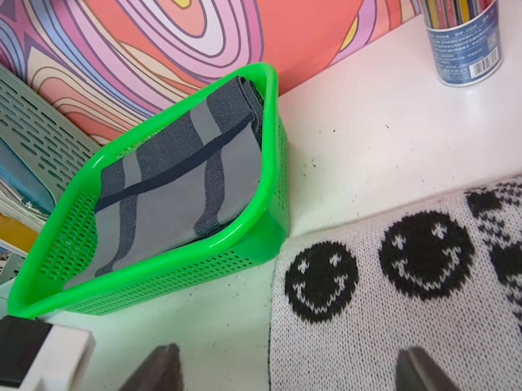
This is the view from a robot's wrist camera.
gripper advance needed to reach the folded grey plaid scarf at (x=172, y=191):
0.32 m.
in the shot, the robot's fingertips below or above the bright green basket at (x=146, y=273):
Below.
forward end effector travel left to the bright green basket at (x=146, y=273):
0.17 m.
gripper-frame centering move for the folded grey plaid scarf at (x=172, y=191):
Left 0.17 m; down 0.12 m.
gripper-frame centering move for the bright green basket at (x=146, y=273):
Left 0.14 m; down 0.11 m.
